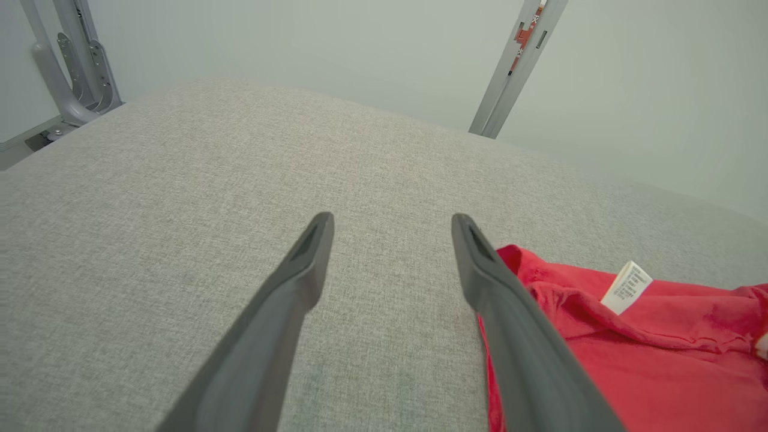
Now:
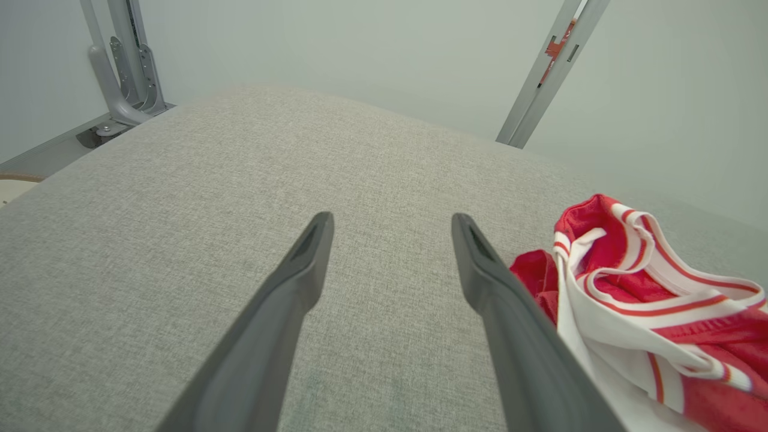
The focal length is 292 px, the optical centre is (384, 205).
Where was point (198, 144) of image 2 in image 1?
[139, 146]
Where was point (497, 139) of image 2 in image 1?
[469, 129]
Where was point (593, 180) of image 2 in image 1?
[562, 168]
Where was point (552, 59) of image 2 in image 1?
[521, 46]
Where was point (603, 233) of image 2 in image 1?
moved
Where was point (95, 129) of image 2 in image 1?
[45, 134]
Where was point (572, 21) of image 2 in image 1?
[539, 7]
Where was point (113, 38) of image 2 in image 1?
[60, 35]
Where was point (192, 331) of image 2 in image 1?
[123, 357]
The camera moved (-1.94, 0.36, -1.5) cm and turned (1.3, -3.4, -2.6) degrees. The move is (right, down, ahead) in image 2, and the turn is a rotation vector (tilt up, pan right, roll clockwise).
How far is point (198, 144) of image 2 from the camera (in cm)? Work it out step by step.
Same point in image 1: (139, 146)
Lens distortion: too large to triangulate
Depth by eye: about 28.5 cm
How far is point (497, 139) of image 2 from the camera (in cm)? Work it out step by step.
Same point in image 1: (469, 129)
Lens distortion: small
With the camera's turn undone = (469, 129) rotated by (-1.3, 3.4, 2.6) degrees = (491, 139)
Shift in x = 491 - 497 = -6 px, too small to triangulate
Depth by eye: about 74.0 cm
